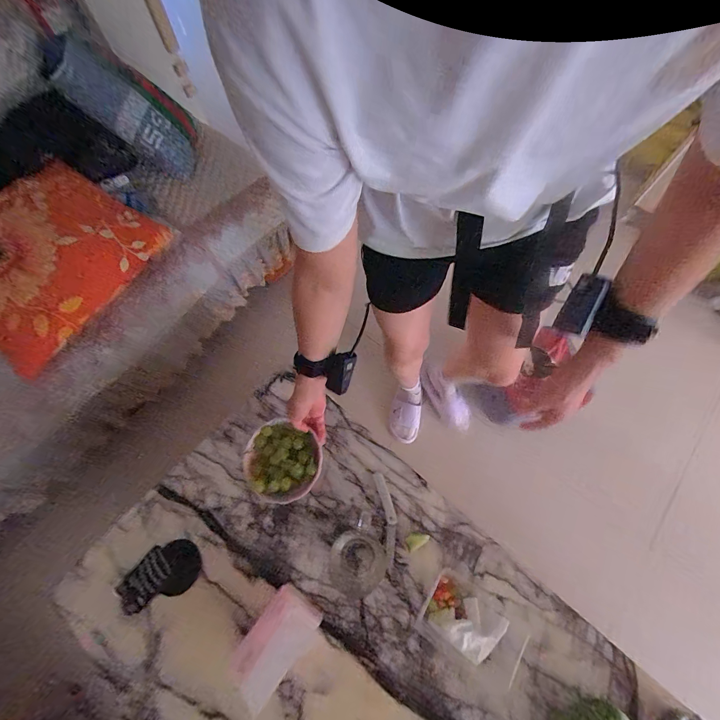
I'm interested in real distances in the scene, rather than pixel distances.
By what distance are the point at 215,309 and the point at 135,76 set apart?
0.802 meters

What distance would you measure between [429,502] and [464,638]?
22.1 cm

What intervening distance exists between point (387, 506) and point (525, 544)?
930 mm

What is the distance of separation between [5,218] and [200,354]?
630 mm

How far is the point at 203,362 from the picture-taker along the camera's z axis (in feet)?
4.269

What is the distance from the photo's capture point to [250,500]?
73.5 centimetres

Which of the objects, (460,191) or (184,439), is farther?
(184,439)

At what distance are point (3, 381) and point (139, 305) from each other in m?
0.351

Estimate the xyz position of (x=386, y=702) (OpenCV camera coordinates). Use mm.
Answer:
(46, 608, 610)

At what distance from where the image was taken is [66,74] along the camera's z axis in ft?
3.533

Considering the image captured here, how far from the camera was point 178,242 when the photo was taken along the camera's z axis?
1.084 metres

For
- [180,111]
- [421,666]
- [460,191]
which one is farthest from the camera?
[180,111]

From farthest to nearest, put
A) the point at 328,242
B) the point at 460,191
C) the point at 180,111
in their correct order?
the point at 180,111, the point at 328,242, the point at 460,191

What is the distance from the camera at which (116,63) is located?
1.185m

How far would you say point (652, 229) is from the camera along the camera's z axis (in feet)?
1.174

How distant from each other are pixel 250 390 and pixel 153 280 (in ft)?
1.994

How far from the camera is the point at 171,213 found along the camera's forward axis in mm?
1096

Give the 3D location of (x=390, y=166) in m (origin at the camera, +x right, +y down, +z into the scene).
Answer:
(0.025, -0.158, 0.280)

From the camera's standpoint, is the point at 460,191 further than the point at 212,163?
No

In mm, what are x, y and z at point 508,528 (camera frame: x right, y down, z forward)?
(583, 661, 1347)

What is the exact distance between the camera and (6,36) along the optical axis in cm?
108.7

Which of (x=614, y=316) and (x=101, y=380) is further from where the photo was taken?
(x=101, y=380)

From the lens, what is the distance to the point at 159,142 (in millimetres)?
1141
